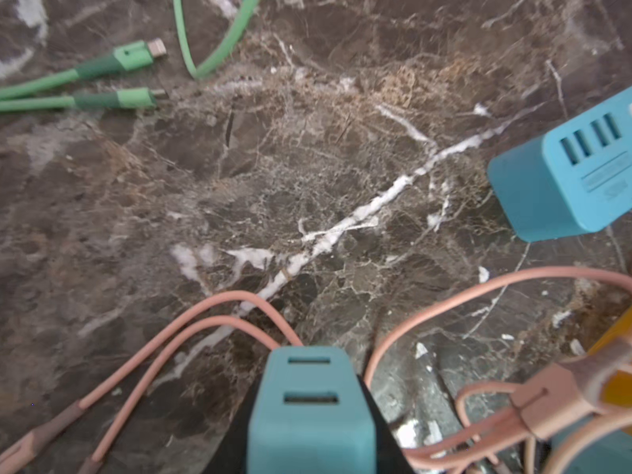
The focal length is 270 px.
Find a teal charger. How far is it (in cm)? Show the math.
Location: (310, 423)
Edges: (252, 411), (369, 411)
Apparent size = 369 - 252 = 117 px
Physical size ~ 2.5 cm
Depth = focal length * physical size / apparent size = 270 * 2.5 / 117 = 5.8 cm
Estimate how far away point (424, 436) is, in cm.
12.8
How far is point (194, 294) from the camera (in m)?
0.119
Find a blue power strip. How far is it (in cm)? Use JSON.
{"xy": [569, 181], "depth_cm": 12.5}
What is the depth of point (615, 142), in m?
0.132
